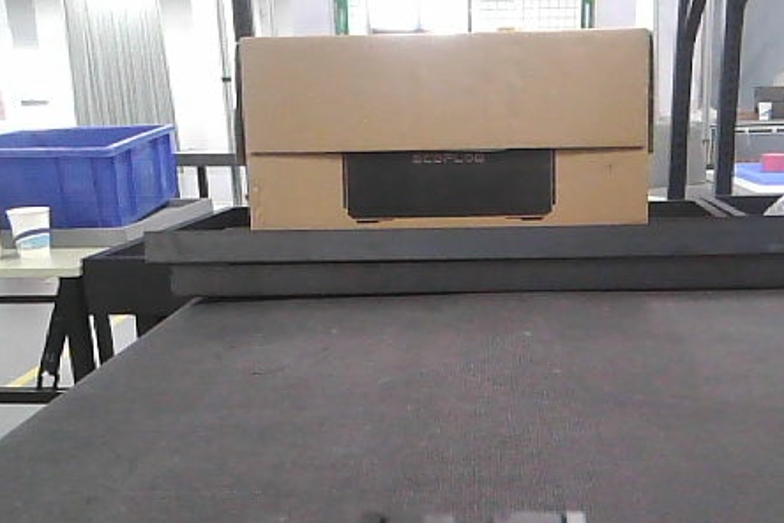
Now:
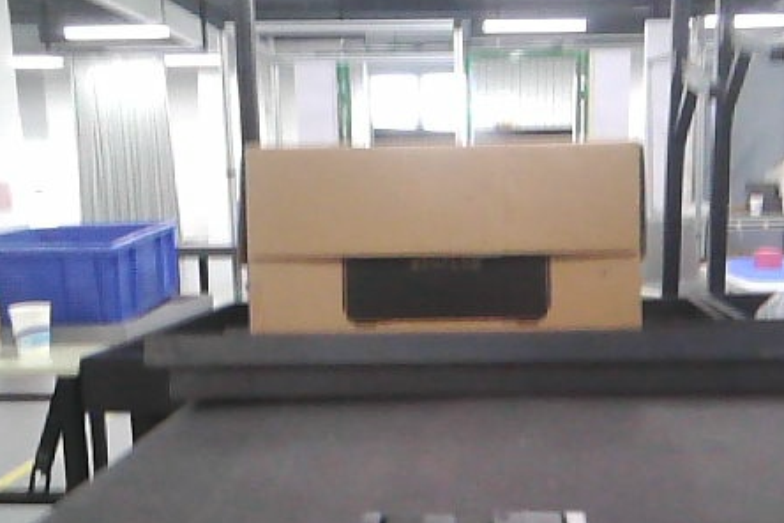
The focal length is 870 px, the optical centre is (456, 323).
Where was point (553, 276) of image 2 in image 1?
[558, 170]
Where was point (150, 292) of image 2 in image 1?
[149, 195]
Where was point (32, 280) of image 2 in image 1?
[29, 181]
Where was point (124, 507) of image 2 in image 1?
[131, 395]
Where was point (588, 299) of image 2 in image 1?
[594, 194]
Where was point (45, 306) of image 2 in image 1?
[43, 208]
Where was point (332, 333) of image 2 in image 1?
[334, 229]
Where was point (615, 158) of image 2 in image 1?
[624, 45]
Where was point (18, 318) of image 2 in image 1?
[17, 221]
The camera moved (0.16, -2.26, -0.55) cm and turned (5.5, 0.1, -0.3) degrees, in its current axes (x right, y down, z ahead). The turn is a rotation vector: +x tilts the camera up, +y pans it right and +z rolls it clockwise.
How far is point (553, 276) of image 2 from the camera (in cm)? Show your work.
In image 1: (558, 170)
Lens distortion: small
With the camera's turn undone = (558, 170) rotated by (-5.5, -0.1, 0.3) degrees = (556, 255)
Disparity in y = 255 - 276 = -21 px
Pixels from centre = 255 - 323 = -68 px
Depth = (focal length × move down - pixels from centre × move ahead) / disparity = (870 × (-2.26) - (-68) × (-0.55)) / (-21) = (-1966.2 - 37.4) / (-21) = -2003.6 / (-21) = 95.4 cm
